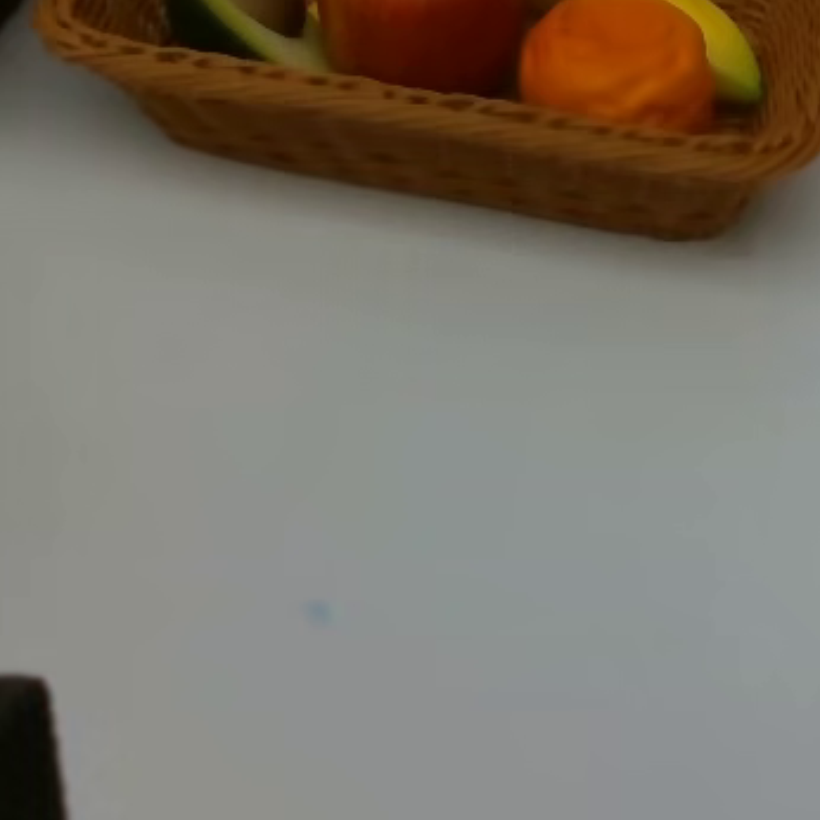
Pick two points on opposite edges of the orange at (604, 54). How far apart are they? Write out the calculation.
Physical span ≈ 6.9 cm
Edge pixels: (526, 42), (709, 70)
Span in the image = √((709 − 526)² + (70 − 42)²) = 185 px
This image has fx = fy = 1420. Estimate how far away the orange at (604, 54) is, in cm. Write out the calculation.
Distance from the camera = focal length × physical span ÷ span in the image = 1420 × 6.9 ÷ 185 = 53.0 cm
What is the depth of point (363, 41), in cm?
53.8
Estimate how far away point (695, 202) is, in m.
0.532
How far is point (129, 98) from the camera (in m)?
0.601
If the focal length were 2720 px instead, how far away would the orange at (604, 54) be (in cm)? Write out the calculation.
Distance from the camera = focal length × physical span ÷ span in the image = 2720 × 6.9 ÷ 185 = 101.4 cm
